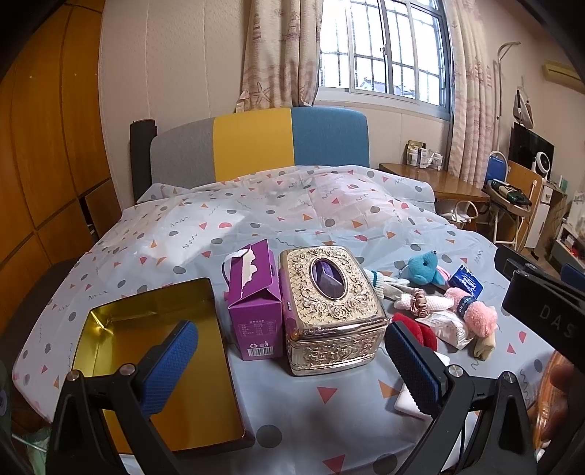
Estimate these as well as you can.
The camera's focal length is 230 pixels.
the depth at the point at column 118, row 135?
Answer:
99.7 centimeters.
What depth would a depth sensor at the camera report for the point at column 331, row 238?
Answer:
56.6 centimeters.
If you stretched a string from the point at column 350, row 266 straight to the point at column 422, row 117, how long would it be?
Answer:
148.0 centimeters.
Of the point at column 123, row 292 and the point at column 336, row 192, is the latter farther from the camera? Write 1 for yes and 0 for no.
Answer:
1
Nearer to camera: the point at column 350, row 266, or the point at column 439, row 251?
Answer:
The point at column 350, row 266.
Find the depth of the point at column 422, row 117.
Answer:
111.2 centimeters.
